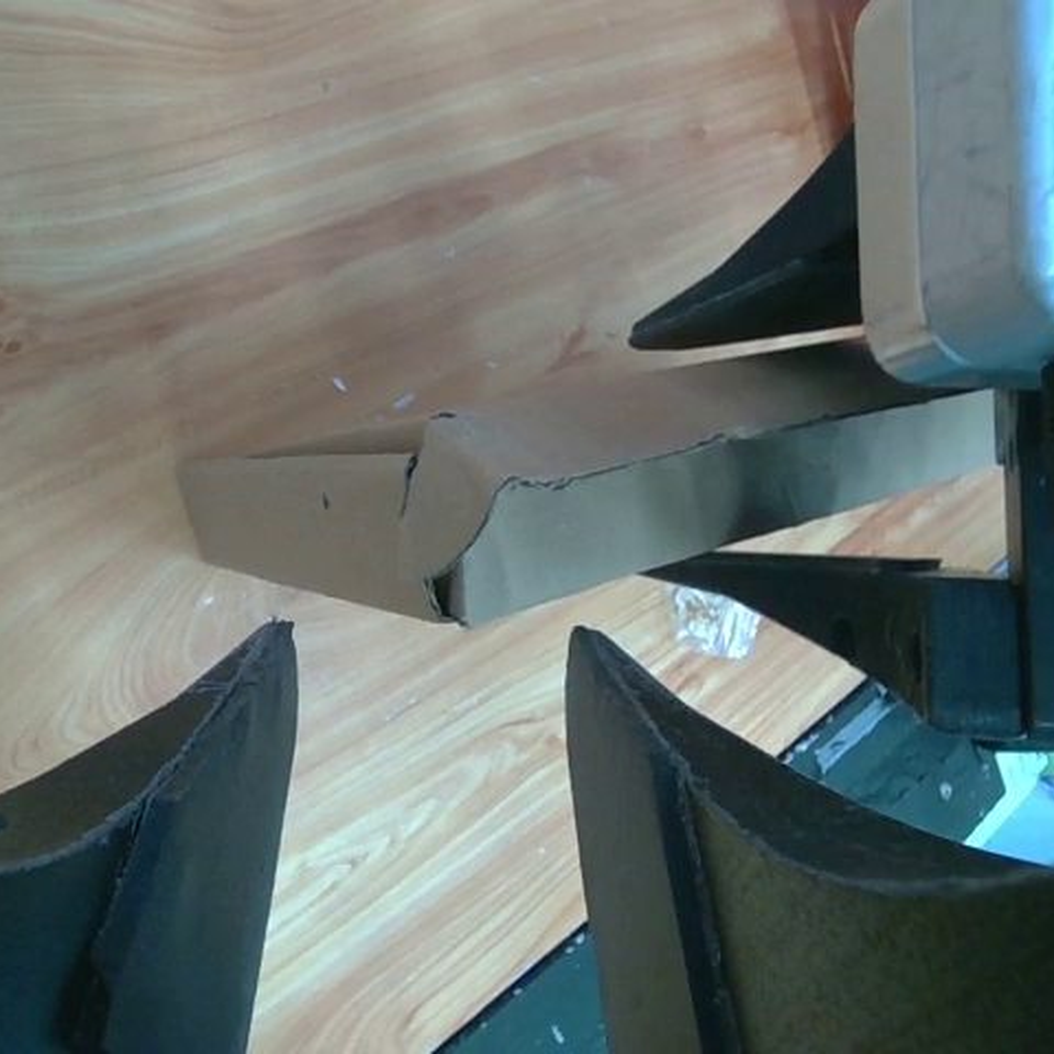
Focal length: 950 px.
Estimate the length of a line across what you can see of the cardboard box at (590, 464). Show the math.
Actual size ≈ 3.9 cm
Endpoints: (575, 386), (614, 578)
Size in the image = √((614 - 575)² + (578 - 386)²) = 196 px
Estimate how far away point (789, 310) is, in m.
0.201
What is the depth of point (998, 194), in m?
0.080
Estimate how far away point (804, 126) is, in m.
0.413
